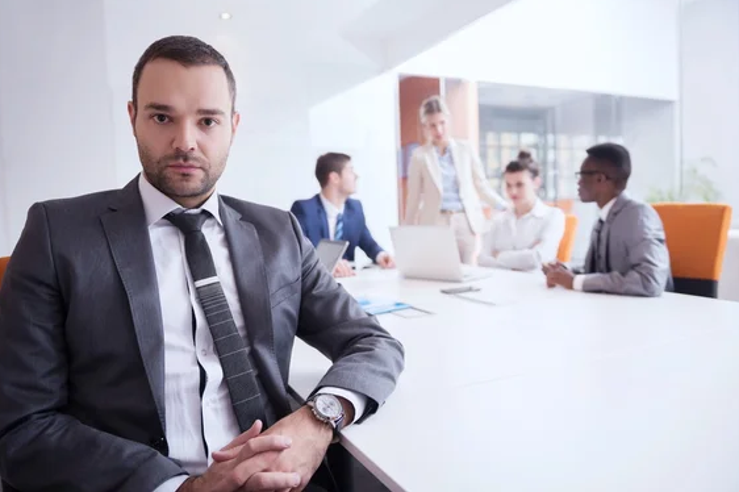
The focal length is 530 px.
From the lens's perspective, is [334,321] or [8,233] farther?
[8,233]

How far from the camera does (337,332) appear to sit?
1.31m

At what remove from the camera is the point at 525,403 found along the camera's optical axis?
1.05 m

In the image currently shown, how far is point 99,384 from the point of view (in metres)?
1.04

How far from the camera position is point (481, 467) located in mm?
812

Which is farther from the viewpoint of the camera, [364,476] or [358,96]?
[358,96]

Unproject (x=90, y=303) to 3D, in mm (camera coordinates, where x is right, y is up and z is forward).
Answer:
(-544, -111, 1040)

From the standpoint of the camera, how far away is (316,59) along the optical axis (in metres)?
5.75

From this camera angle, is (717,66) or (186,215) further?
(717,66)

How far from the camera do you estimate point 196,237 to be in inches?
47.4

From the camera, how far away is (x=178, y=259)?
1189 mm

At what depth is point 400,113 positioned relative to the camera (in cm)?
627

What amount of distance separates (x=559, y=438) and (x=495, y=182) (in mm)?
6104

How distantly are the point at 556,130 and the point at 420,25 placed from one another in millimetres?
2419

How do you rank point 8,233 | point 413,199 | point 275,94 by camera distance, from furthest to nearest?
1. point 275,94
2. point 413,199
3. point 8,233

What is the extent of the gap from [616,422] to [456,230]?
3.75 m

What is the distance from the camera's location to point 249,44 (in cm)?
543

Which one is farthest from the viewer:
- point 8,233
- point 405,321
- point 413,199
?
point 413,199

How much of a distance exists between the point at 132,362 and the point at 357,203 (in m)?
2.86

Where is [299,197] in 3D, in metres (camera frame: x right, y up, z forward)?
(-0.75, 0.51, 5.68)

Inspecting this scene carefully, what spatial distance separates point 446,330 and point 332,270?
3.38 ft

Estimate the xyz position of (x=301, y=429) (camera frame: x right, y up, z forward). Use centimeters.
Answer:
(-13, -34, 99)

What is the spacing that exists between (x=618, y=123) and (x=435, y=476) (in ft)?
22.9
